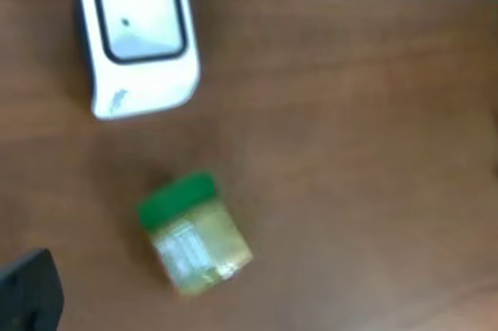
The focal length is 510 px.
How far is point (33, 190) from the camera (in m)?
0.400
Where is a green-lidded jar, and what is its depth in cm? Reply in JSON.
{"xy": [197, 240], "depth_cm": 38.6}
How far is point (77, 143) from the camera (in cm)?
43.1
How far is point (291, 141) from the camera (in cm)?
53.8
